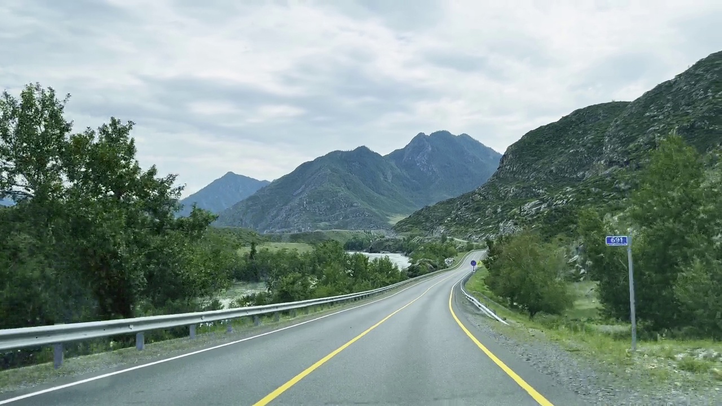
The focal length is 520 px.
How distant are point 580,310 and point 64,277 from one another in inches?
1985

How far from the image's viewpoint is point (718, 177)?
100 ft

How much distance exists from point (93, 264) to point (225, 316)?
9.32 m

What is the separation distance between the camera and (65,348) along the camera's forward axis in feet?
60.5

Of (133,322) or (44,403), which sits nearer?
(44,403)

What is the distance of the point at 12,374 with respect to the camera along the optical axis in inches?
351

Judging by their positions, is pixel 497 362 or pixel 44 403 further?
pixel 497 362

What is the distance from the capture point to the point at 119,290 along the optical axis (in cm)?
2350

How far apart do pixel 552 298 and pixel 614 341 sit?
30.5 m

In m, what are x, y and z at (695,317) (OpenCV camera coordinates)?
(17.37, 5.93, 26.77)

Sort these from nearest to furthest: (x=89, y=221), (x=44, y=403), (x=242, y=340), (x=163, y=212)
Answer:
(x=44, y=403), (x=242, y=340), (x=89, y=221), (x=163, y=212)

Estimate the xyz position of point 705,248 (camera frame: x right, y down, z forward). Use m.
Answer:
(18.20, 2.40, 27.22)

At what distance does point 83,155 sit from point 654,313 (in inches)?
1255

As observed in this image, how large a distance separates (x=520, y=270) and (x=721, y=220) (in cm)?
1953

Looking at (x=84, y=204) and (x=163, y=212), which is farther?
(x=163, y=212)

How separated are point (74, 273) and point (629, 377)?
71.0 ft

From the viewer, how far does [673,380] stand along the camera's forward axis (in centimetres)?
802

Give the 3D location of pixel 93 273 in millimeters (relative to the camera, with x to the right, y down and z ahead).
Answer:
(-11779, 3115, 22703)

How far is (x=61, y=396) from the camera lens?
706cm

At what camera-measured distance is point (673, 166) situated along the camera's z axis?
31.3 metres

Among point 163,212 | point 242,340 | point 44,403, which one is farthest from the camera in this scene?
point 163,212

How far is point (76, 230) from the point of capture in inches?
870

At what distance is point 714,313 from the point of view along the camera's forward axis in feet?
80.8
